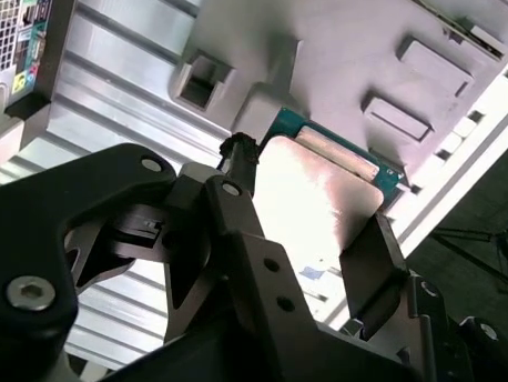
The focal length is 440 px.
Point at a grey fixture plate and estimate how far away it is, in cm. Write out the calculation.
Location: (389, 70)
Endpoints: (179, 67), (505, 67)
Apparent span = 505 - 179 = 326 px
True span ≈ 24.0 cm
Depth = focal length × true span / apparent span = 440 × 24.0 / 326 = 32.4 cm
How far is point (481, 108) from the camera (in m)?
0.352
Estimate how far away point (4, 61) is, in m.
0.291
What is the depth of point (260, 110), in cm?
21.5
